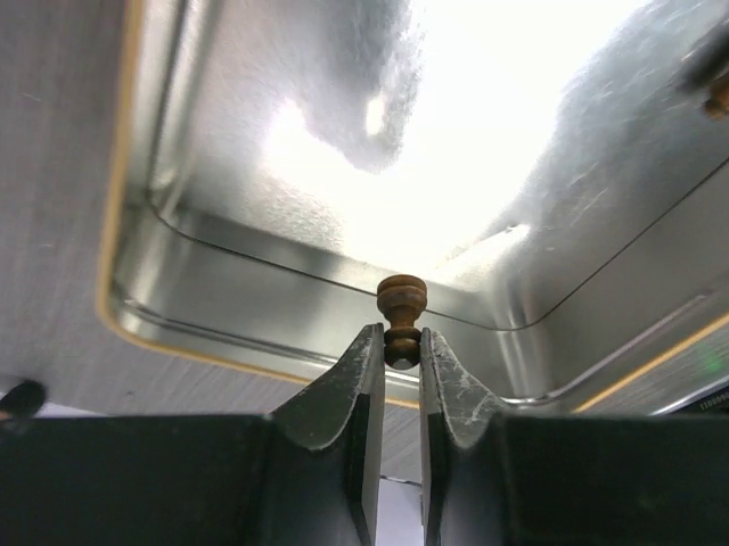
Input: The surface at <526, 162> is it farther from camera than the surface at <295, 478>?
1: No 2: Yes
Output: 2
Input: is the surface at <57, 460> closer than 0.88 in to the camera
1: Yes 2: No
Output: 2
Input: In this photo, does the surface at <586, 361> lie less than 3 in from the point the shot was taken from?
1: Yes 2: No
Output: 2
